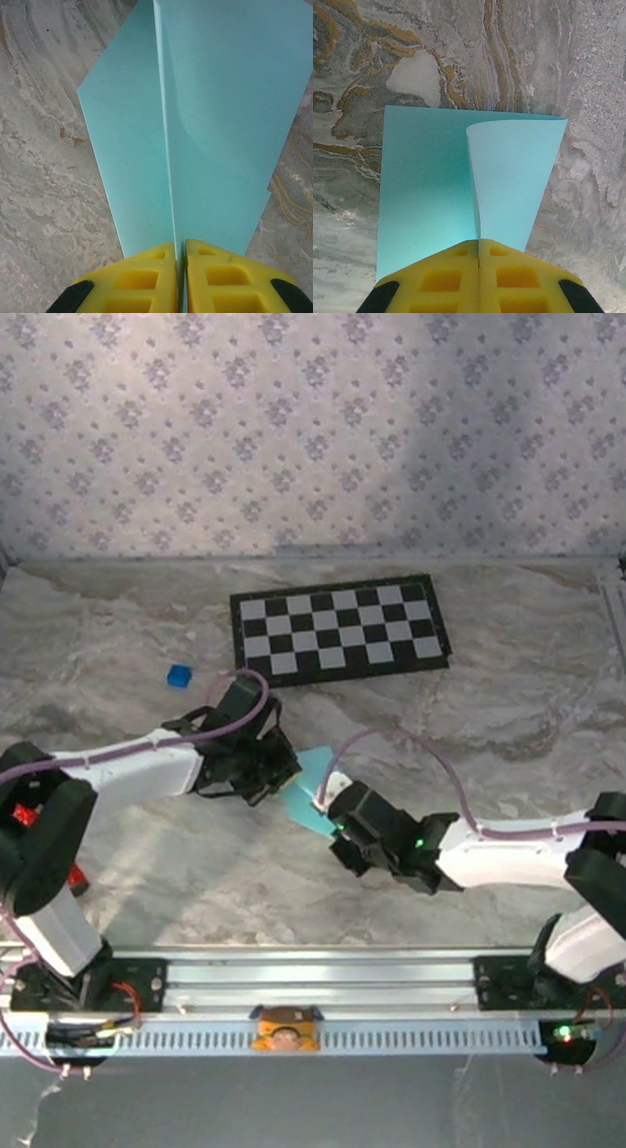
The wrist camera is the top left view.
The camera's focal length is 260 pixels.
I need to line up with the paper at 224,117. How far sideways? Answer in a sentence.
I need to move sideways to line up with the paper at 224,117, and the move is 0.020 m right.

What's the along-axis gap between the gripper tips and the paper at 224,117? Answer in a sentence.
The fingertips would come level with the paper at 224,117 after a forward move of 0.049 m.

